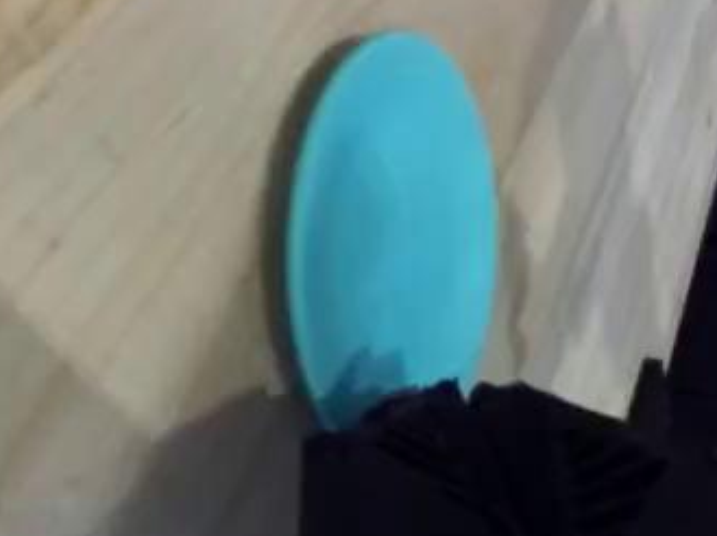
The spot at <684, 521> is 88 millimeters above the table.
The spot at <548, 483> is 69 millimeters above the table.
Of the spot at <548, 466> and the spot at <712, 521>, the spot at <548, 466> is lower.
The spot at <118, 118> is 0 millimeters above the table.
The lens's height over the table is 105 millimeters.
